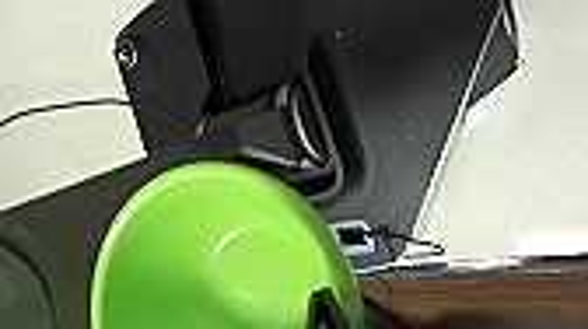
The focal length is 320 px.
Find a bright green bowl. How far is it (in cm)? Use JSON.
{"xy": [222, 253], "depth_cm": 19.1}
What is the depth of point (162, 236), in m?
0.178
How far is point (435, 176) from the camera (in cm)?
39.8
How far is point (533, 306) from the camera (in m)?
0.689
